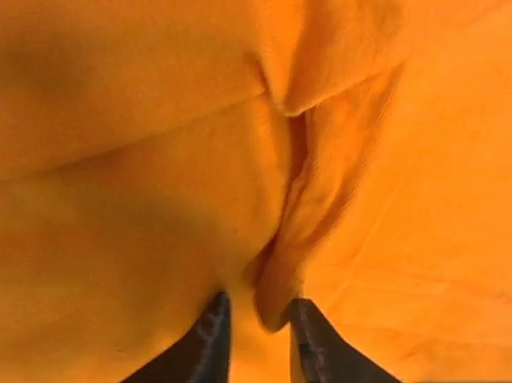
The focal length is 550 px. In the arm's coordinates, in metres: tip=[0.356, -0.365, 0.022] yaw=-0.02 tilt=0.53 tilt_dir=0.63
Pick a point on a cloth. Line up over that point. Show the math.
Cloth: at (429, 119)
Where the gripper would land: (262, 304)
Error right in the picture ≈ 0.049 m
Error up in the picture ≈ 0.046 m
Picture right, in the arm's axes = (cos(yaw), sin(yaw)) = (cos(-0.02), sin(-0.02)) = (1.000, -0.020)
Picture up, in the arm's axes = (-sin(yaw), cos(yaw)) = (0.020, 1.000)
Move = error right · picture right + error up · picture up = 0.049 · (1.000, -0.020) + 0.046 · (0.020, 1.000) = (0.050, 0.045) m
New position = tip + move = (0.356, -0.365) + (0.050, 0.045) = (0.406, -0.320) m
Length of the move = √(0.050² + 0.045²) = 0.067 m
Lined up before moving (within 0.02 m)? 0.067 ≥ 0.02, so no
